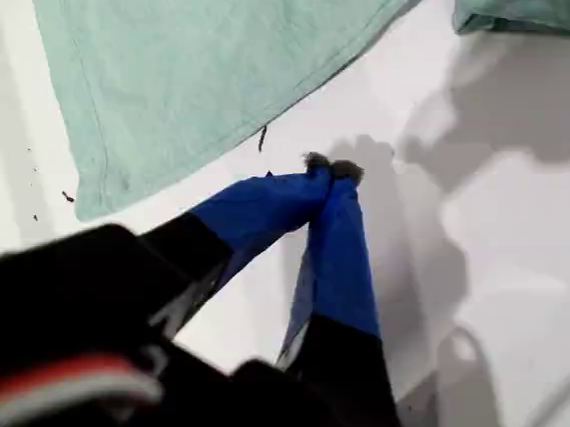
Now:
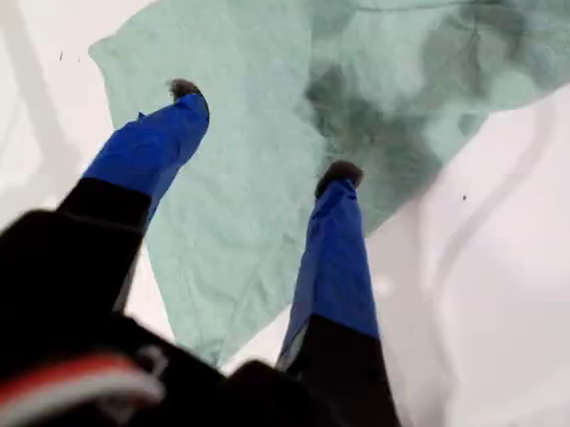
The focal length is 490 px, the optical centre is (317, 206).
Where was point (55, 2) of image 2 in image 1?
out of view
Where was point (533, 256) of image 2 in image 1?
out of view
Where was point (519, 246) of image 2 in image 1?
out of view
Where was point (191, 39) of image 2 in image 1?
out of view
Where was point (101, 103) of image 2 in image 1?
out of view
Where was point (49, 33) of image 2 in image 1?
out of view
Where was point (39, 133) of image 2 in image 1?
out of view
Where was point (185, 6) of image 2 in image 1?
out of view
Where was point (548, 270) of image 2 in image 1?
out of view
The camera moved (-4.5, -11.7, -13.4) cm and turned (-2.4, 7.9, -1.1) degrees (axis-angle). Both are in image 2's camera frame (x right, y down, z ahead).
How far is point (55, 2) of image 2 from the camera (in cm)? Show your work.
Match in image 1: out of view, so can't triangulate
Depth by eye ≈ 38.8 cm
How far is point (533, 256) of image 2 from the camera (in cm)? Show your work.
Match in image 1: out of view, so can't triangulate
Depth by eye ≈ 27.6 cm
